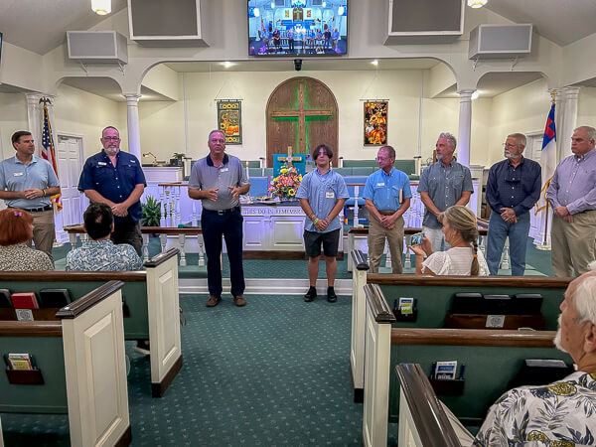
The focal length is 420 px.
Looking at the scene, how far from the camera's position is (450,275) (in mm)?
2303

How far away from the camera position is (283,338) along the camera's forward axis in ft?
10.7

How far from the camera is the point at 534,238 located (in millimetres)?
7285

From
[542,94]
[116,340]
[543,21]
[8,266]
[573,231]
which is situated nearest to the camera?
[116,340]

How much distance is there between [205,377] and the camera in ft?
8.81

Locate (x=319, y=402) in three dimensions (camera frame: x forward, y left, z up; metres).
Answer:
(2.41, -0.12, -1.02)

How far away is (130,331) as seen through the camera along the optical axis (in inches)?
98.8

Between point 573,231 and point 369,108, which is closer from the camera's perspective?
point 573,231

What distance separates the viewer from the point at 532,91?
766 centimetres

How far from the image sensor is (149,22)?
5840 millimetres

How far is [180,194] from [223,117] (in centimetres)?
401

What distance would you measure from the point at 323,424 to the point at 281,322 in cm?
142

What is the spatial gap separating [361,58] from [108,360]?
18.3ft

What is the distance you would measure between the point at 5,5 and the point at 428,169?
5.19 m

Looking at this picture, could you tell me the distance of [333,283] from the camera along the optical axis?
4098 mm

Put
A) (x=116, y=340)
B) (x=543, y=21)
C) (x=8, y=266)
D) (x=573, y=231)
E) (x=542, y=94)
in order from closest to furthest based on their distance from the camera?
(x=116, y=340) < (x=8, y=266) < (x=573, y=231) < (x=543, y=21) < (x=542, y=94)

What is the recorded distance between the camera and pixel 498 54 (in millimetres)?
5859

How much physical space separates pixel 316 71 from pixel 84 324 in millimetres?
9835

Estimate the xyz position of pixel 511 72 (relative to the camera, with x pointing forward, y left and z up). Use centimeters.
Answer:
(623, -313, 223)

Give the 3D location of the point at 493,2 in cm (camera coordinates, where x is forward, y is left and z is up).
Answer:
(589, -271, 307)

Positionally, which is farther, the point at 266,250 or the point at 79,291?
the point at 266,250

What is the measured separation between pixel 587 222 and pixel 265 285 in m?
3.05

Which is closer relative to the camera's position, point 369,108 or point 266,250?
point 266,250
